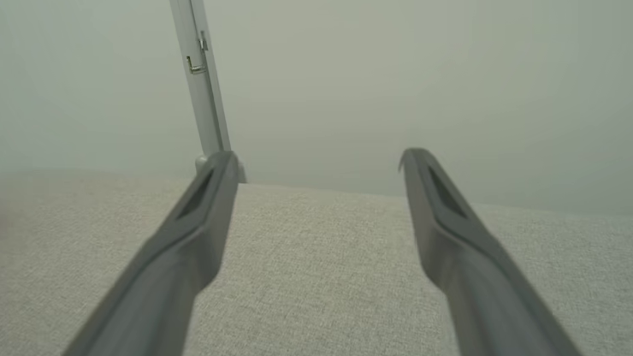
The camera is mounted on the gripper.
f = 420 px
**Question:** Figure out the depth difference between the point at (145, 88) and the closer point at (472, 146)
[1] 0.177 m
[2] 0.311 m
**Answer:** 1

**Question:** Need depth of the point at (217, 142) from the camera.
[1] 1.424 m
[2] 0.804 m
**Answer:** 2

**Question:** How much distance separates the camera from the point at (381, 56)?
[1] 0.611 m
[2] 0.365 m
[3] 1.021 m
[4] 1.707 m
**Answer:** 1

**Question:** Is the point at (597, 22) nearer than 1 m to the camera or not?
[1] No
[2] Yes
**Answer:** 2

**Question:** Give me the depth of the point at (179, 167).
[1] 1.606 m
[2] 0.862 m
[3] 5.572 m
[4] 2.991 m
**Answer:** 2

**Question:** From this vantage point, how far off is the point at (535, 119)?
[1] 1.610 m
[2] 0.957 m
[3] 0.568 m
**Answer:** 3

